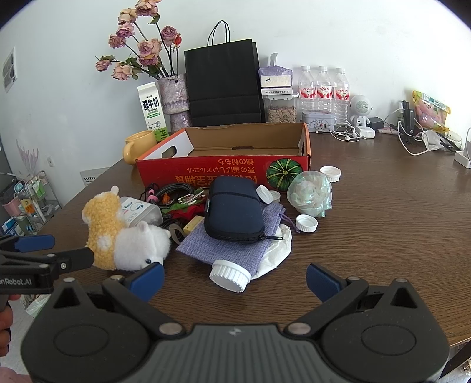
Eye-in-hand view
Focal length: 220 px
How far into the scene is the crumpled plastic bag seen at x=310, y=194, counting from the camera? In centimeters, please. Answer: ~27.6 centimeters
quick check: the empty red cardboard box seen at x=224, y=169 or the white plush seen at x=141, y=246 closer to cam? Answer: The white plush
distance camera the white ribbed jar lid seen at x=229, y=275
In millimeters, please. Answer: ~201 millimeters
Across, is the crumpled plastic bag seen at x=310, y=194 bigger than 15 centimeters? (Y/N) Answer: N
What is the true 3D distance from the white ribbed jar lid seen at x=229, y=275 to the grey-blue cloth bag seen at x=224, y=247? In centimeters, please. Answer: ~6.2 centimeters
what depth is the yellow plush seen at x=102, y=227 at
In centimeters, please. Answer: ~23.7 centimeters
